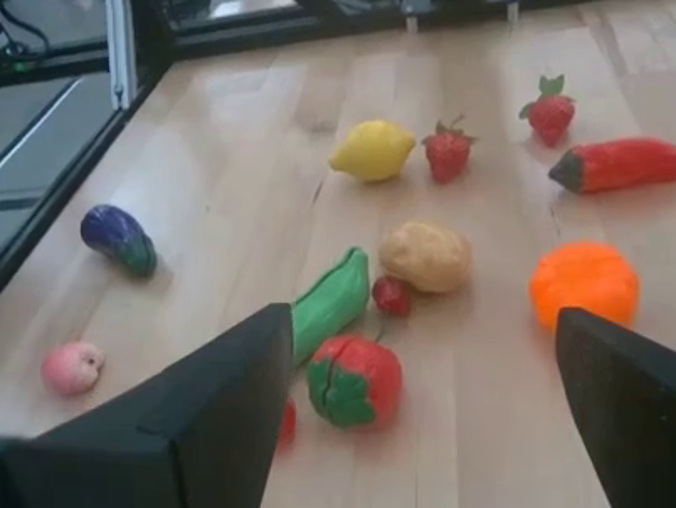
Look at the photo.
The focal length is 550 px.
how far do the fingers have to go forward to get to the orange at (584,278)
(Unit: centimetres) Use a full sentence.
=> Projected onto the approach axis, the distance from the fingertips to the orange at (584,278) comes to 14.4 centimetres.
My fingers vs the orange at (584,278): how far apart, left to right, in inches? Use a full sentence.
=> The off-center distance of the orange at (584,278) from the gripper centerline is 3.5 inches right.
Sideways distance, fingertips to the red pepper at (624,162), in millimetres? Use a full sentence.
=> The lateral shift required before the jaws line up with the red pepper at (624,162) is 147 millimetres right.
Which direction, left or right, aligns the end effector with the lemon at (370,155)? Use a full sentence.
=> Relative to the gripper, the lemon at (370,155) is on the left.
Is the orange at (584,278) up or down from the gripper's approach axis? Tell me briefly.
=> Shift down.
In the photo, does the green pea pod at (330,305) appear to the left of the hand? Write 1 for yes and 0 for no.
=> 1
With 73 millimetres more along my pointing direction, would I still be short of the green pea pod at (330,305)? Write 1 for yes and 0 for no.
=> 1
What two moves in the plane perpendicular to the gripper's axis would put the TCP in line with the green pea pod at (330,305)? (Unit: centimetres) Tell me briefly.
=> You'd move 3.5 centimetres left and 7.6 centimetres down.
